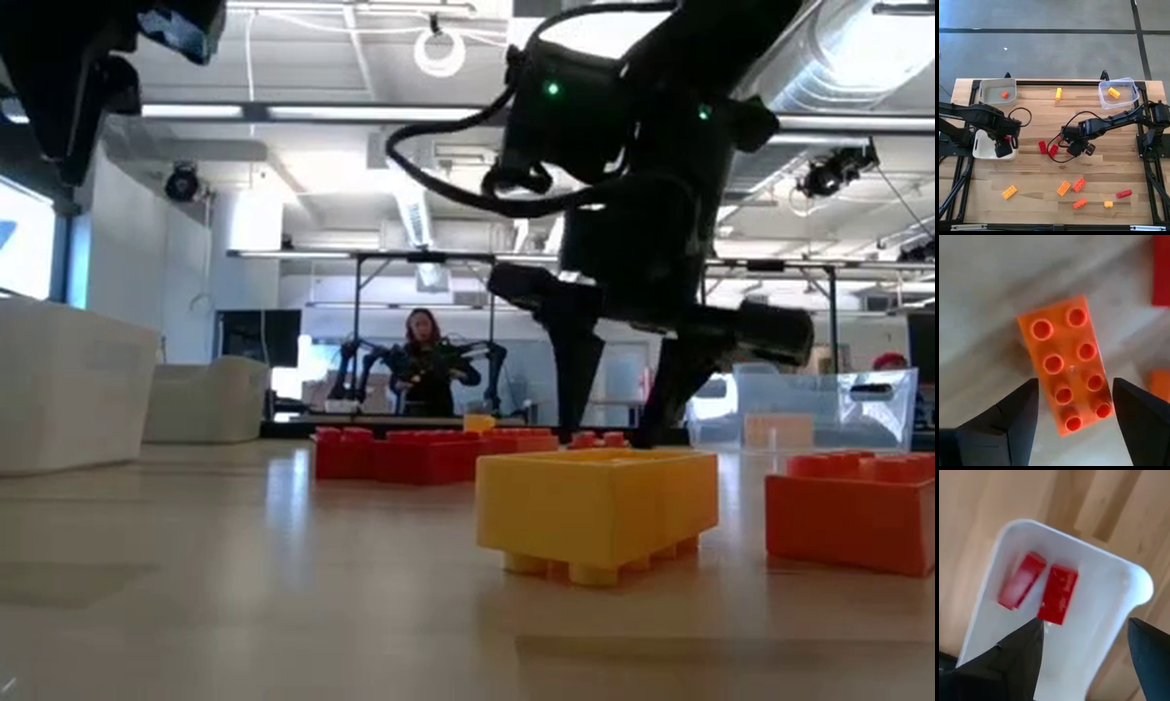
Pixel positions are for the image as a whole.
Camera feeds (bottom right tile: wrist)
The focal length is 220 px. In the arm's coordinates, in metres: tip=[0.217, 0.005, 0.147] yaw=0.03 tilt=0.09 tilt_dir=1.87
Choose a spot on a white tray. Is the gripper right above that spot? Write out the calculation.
White tray: at (1118, 592)
Spot straight below the gripper: (1081, 570)
Offset right in the image ≈ 0.047 m
Offset up in the image ≈ -0.027 m
Image right, in the arm's axes = (cos(yaw), sin(yaw)) = (cos(0.03), sin(0.03)) = (1.000, 0.030)
Image up, in the arm's axes = (-sin(yaw), cos(yaw)) = (-0.030, 1.000)
Move = offset right × image right + offset up × image up = 0.047 × (1.000, 0.030) + (-0.027) × (-0.030, 1.000) = (0.048, -0.026) m
Target = tip + move = (0.217, 0.005) + (0.048, -0.026) = (0.265, -0.021) m
Distance to move = √(0.048² + (-0.026)²) = 0.055 m
Lined up (within 0.02 m)? 0.055 ≥ 0.02, so no
